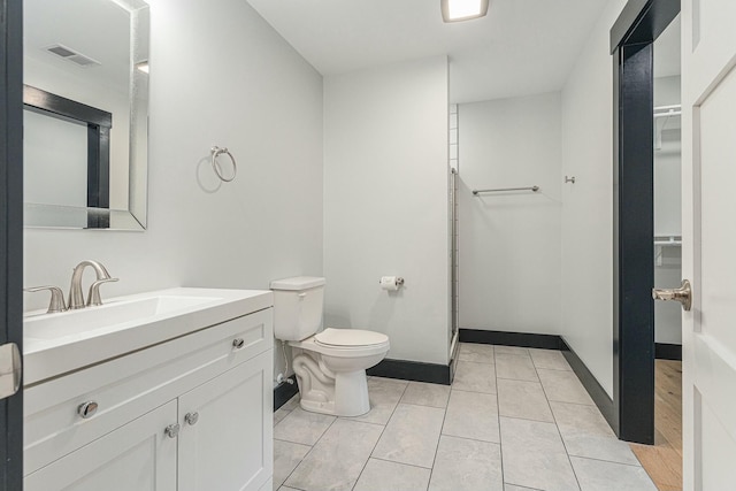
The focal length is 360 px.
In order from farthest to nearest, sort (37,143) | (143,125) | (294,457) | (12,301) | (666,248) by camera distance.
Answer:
1. (666,248)
2. (294,457)
3. (143,125)
4. (37,143)
5. (12,301)

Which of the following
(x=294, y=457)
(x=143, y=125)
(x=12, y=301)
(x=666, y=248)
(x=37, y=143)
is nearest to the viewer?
(x=12, y=301)

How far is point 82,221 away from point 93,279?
0.20 meters

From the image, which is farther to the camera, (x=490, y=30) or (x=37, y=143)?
(x=490, y=30)

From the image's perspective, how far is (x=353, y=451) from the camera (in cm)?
175

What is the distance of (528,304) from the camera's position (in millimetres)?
3426

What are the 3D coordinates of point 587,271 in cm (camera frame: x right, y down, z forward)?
(147, 18, 243)

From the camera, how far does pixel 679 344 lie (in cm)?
298

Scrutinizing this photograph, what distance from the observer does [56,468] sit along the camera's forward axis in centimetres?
67

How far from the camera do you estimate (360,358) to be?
2.04 metres

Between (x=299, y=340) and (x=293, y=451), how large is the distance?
59cm

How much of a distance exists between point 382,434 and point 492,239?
223 cm

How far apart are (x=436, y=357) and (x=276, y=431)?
1204 mm

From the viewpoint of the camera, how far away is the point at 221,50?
1805 mm

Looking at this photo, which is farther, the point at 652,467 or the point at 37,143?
the point at 652,467

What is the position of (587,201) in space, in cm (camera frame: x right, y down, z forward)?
(146, -29, 241)

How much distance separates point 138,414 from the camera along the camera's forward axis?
838 millimetres

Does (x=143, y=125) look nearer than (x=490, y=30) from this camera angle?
Yes

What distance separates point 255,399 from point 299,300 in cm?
87

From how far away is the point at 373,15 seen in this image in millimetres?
2131

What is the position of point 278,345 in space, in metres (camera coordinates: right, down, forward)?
(-0.57, 0.64, 2.30)

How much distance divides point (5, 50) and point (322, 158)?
2.51m

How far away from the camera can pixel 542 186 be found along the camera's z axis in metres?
3.35
